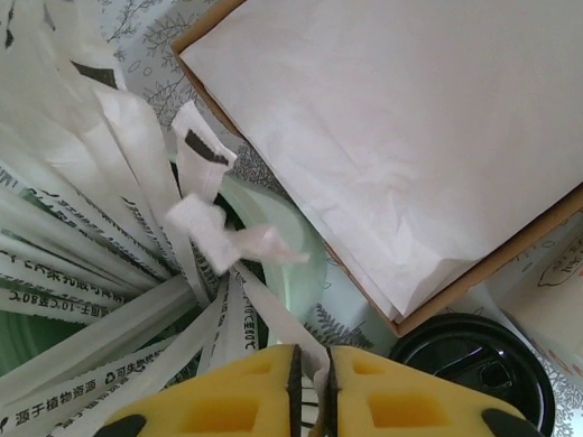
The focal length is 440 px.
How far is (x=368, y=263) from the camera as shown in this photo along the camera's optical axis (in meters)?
0.237

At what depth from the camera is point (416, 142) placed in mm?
237

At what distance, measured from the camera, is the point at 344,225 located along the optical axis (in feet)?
0.788

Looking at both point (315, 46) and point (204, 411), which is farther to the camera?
point (315, 46)

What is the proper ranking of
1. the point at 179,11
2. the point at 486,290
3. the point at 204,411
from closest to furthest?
1. the point at 204,411
2. the point at 486,290
3. the point at 179,11

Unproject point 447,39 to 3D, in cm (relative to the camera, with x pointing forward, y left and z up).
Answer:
(23.4, -8.6, 9.9)

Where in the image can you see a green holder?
(280, 222)

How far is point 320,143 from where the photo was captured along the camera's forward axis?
9.54 inches

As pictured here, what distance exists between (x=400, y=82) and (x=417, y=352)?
0.497ft

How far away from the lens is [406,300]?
0.766 feet

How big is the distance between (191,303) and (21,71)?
0.428 ft

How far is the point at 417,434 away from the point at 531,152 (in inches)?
8.16

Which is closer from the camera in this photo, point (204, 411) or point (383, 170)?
point (204, 411)

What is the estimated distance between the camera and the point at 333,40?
24.5 cm

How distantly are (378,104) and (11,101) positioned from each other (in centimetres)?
19.0

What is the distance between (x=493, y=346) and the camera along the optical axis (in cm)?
24.8

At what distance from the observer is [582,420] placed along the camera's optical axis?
257 millimetres

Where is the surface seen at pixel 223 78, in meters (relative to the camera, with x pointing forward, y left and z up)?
(0.246, 0.038, 0.079)
